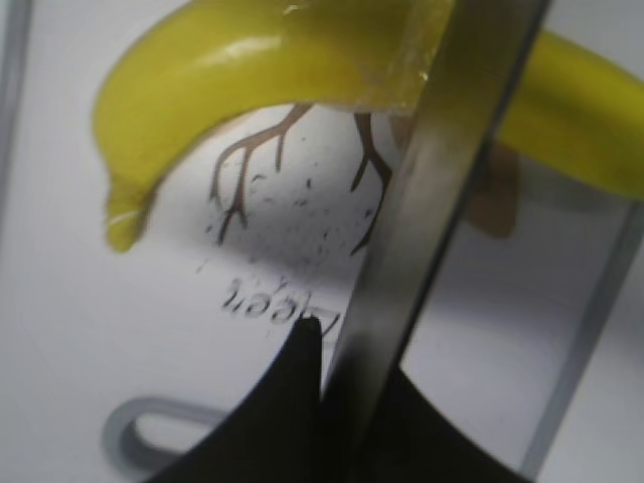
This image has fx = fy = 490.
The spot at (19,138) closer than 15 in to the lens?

yes

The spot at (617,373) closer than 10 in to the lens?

yes

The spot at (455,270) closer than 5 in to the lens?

no

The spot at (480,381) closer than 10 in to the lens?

yes

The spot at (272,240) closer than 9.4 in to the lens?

yes

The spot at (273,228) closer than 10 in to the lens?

yes

